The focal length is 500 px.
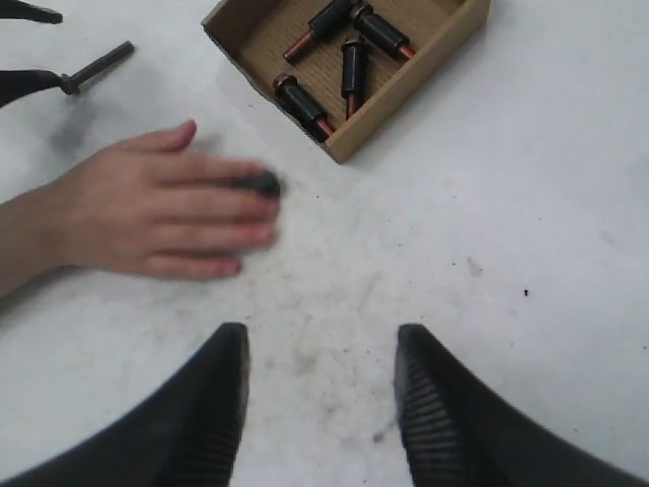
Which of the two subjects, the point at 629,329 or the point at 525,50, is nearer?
the point at 629,329

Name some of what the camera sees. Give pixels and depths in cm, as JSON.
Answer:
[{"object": "box", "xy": [446, 46], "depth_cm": 34.9}, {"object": "loose black sleeve", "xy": [262, 185], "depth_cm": 37.9}]

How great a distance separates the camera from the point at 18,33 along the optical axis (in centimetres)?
50.2

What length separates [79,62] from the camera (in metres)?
0.470

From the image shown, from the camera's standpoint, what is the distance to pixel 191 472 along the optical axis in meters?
0.070

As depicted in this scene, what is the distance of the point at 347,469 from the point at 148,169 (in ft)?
0.782

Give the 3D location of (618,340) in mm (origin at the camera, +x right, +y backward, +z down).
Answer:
(173, -296, 70)

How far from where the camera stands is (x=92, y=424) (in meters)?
0.380

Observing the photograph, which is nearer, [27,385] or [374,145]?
[374,145]

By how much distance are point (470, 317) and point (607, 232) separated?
100mm

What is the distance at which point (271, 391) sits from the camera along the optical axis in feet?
1.140

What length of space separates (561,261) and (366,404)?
0.510ft

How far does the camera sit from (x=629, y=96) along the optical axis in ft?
1.069

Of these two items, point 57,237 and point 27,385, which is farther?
point 27,385

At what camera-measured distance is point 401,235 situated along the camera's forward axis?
0.347m

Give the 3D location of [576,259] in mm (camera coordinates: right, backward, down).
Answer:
(156, -313, 23)

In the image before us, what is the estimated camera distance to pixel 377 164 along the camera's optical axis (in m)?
0.364

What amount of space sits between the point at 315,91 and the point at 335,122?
0.105 ft
